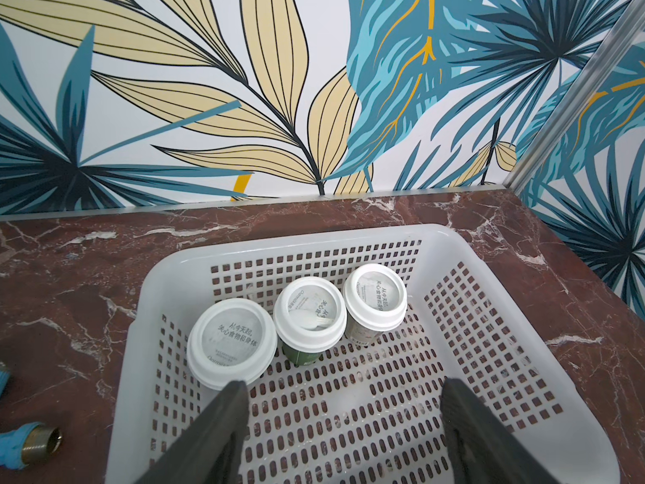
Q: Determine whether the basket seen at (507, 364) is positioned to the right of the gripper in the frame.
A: yep
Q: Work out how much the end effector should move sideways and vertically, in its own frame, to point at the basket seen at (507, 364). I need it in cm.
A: 17 right; 17 down
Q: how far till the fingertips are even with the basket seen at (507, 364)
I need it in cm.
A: 14
